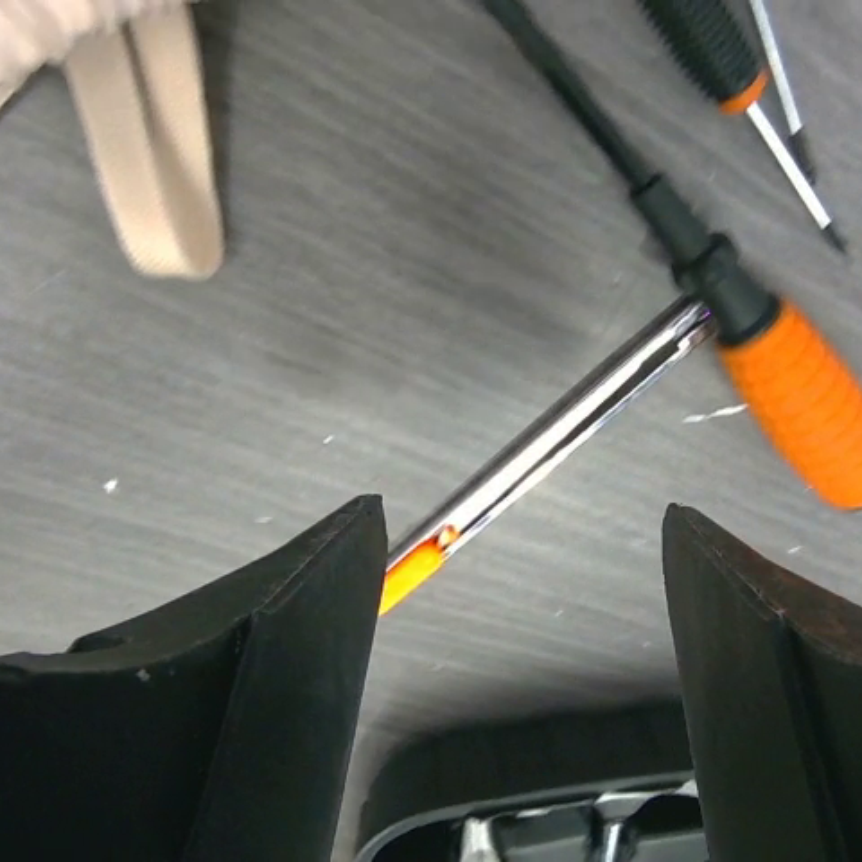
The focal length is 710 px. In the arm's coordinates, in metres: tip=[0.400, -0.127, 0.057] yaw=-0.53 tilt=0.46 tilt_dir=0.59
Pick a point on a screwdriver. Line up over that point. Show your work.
Screwdriver: pixel (708, 45)
Spot straight below the gripper: (491, 432)
Error right in the image ≈ 0.042 m
Error up in the image ≈ 0.089 m
Image right, in the arm's axes = (cos(yaw), sin(yaw)) = (cos(-0.53), sin(-0.53)) = (0.863, -0.506)
Image up, in the arm's axes = (-sin(yaw), cos(yaw)) = (0.506, 0.863)
Move = error right × image right + error up × image up = 0.042 × (0.863, -0.506) + 0.089 × (0.506, 0.863) = (0.081, 0.056) m
Goal = tip + move = (0.400, -0.127) + (0.081, 0.056) = (0.481, -0.071) m
Length of the move = √(0.081² + 0.056²) = 0.098 m
Lined up before moving (within 0.02 m)? 0.098 ≥ 0.02, so no
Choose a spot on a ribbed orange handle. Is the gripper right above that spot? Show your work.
Ribbed orange handle: pixel (805, 395)
Spot straight below the gripper: (491, 432)
Error right in the image ≈ 0.072 m
Error up in the image ≈ 0.016 m
Image right, in the arm's axes = (cos(yaw), sin(yaw)) = (cos(-0.53), sin(-0.53)) = (0.863, -0.506)
Image up, in the arm's axes = (-sin(yaw), cos(yaw)) = (0.506, 0.863)
Move = error right × image right + error up × image up = 0.072 × (0.863, -0.506) + 0.016 × (0.506, 0.863) = (0.070, -0.023) m
Goal = tip + move = (0.400, -0.127) + (0.070, -0.023) = (0.470, -0.150) m
Length of the move = √(0.070² + (-0.023)²) = 0.074 m
Lined up (within 0.02 m)? 0.074 ≥ 0.02, so no
